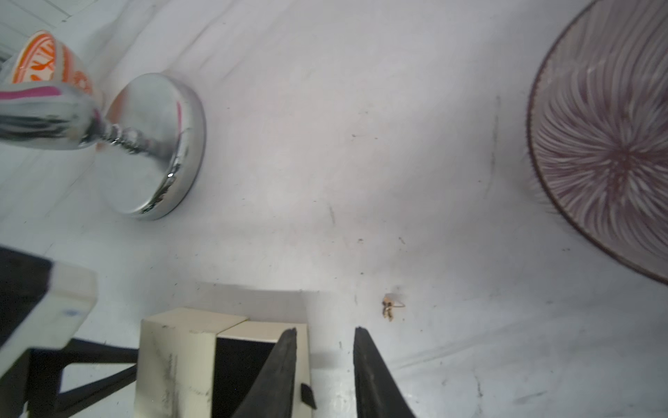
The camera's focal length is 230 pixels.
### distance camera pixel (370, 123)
approximately 0.178 m

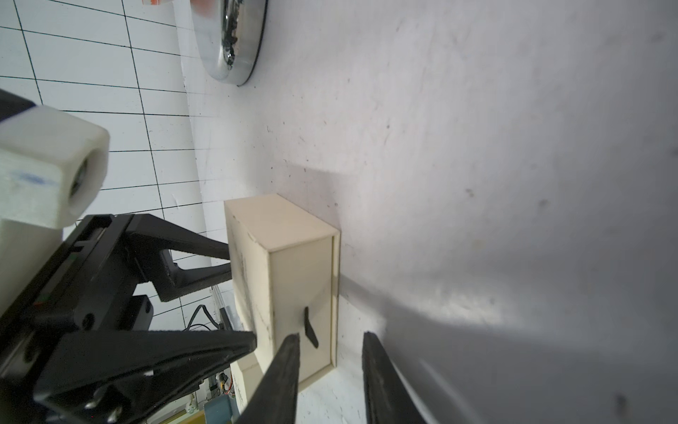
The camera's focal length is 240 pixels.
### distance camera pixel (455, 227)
approximately 0.065 m

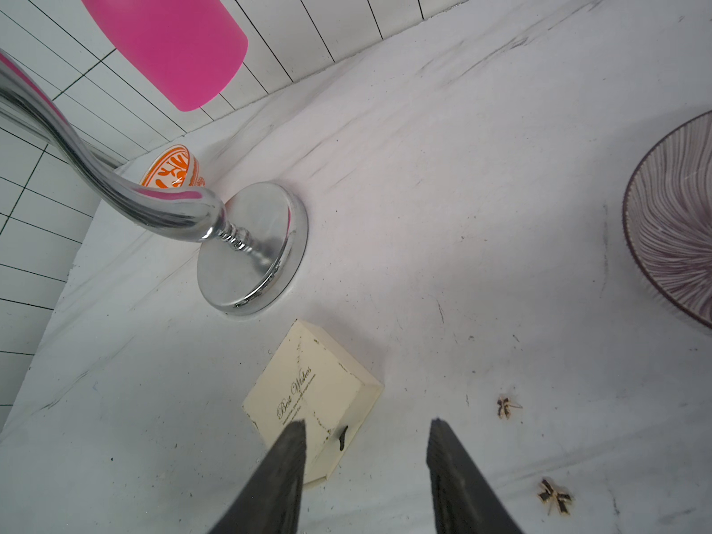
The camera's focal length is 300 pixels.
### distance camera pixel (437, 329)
approximately 0.225 m

